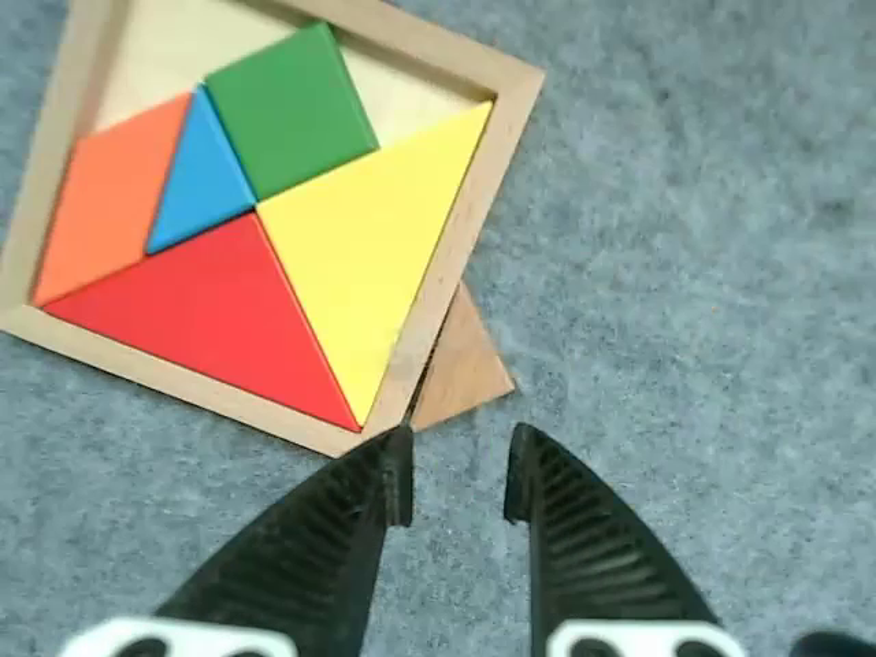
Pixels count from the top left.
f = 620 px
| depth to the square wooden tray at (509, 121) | 0.162 m |
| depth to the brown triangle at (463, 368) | 0.173 m |
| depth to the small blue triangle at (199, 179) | 0.166 m |
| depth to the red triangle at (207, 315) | 0.173 m |
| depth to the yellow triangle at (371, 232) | 0.167 m |
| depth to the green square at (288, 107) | 0.162 m |
